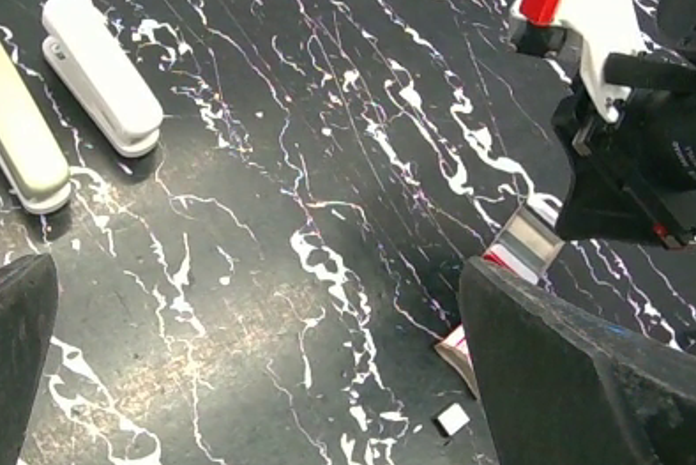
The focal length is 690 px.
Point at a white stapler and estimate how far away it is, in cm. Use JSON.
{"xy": [85, 52], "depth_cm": 41.8}
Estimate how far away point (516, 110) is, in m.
0.54
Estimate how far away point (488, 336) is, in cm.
13.2
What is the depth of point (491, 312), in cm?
12.9
